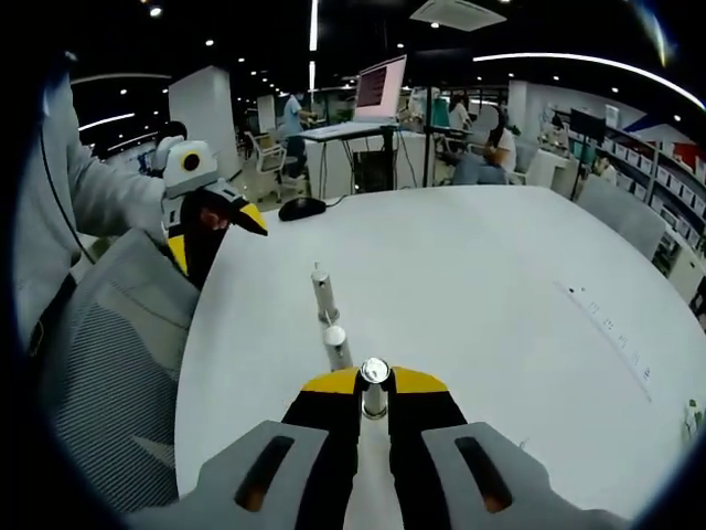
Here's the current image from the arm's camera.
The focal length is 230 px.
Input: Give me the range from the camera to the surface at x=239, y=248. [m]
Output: 0.41
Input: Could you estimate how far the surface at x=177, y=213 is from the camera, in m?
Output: 0.21
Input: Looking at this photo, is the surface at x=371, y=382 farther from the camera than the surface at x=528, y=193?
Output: no
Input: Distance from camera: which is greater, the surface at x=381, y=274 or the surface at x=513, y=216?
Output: surface at x=513, y=216
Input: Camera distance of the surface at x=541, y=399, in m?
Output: 0.16
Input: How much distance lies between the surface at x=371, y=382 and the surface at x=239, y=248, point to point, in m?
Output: 0.41
